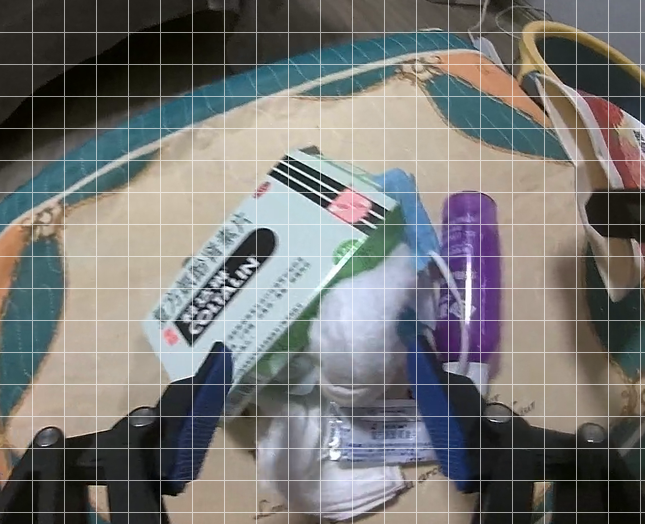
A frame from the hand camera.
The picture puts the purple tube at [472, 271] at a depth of 0.158 m.
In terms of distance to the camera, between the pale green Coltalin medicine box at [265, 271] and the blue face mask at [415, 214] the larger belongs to the blue face mask.
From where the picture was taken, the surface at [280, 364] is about 0.139 m away.
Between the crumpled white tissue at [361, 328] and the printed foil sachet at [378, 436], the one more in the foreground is the crumpled white tissue.
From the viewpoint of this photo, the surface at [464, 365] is 0.141 m away.
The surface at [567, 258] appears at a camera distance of 0.180 m.
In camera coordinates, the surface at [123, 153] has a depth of 0.224 m.
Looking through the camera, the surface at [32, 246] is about 0.197 m away.
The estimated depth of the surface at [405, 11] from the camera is 0.750 m.
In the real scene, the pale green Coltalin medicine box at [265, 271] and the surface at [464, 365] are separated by 0.097 m, point to point.
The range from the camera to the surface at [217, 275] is 0.158 m.
